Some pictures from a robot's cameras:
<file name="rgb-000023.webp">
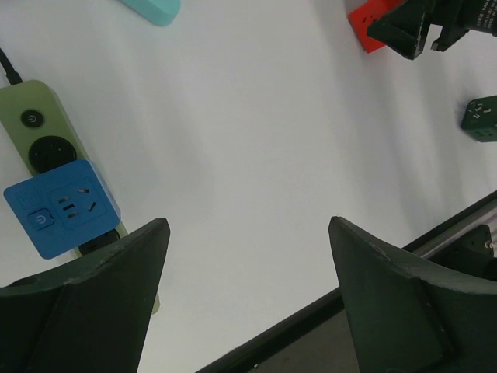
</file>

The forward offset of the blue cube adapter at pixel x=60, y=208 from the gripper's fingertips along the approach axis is 4.5 cm.
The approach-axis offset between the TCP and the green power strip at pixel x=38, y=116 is 12.8 cm.
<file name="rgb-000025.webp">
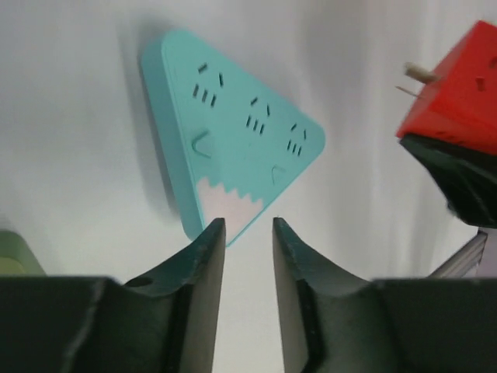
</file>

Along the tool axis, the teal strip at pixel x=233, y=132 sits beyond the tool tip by 7.1 cm.
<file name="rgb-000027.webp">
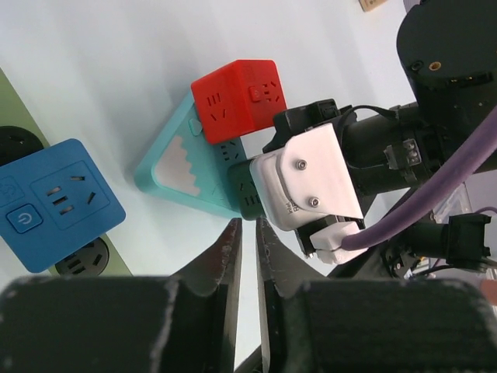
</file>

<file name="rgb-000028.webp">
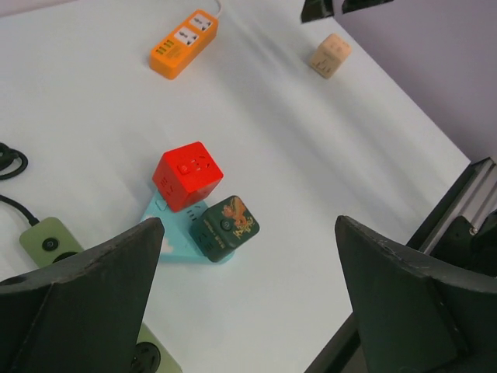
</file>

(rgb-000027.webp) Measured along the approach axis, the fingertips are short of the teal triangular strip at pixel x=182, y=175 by 10.2 cm.
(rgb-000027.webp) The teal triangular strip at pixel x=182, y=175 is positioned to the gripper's left.
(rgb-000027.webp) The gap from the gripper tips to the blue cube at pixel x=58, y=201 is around 11.2 cm.
